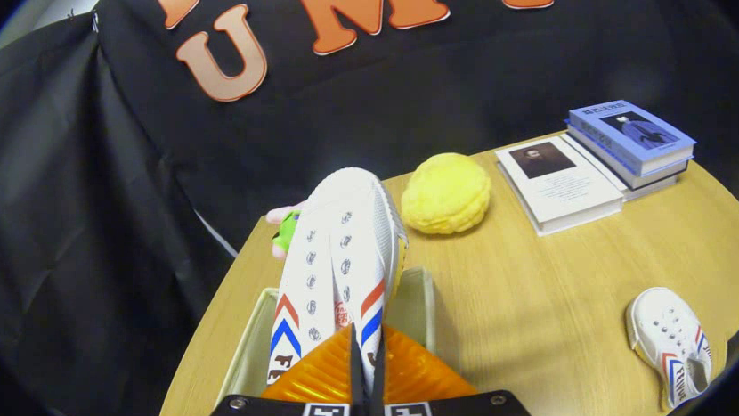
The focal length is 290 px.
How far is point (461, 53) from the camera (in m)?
0.590
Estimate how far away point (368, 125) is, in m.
0.742
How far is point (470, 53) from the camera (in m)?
0.584
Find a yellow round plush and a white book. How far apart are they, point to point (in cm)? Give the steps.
Yellow round plush: pixel (445, 198), depth ≈ 43.1 cm
White book: pixel (568, 195), depth ≈ 38.5 cm
Gap in the image plane ≈ 20.1 cm
Depth gap = 43.1 - 38.5 = 4.6 cm
Total distance = sqrt(gap in the image plane^2 + depth gap^2) = sqrt(20.1^2 + 4.6^2) = 20.6 cm
